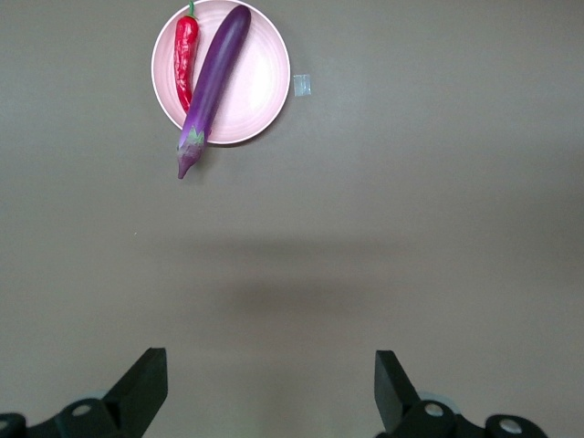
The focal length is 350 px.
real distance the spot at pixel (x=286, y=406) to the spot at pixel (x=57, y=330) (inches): 16
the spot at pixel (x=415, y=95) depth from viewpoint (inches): 21
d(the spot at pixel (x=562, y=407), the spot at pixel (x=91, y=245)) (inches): 33
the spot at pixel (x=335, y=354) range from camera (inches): 24
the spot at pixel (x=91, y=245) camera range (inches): 22
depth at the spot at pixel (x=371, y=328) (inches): 23
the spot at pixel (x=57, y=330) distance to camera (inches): 24
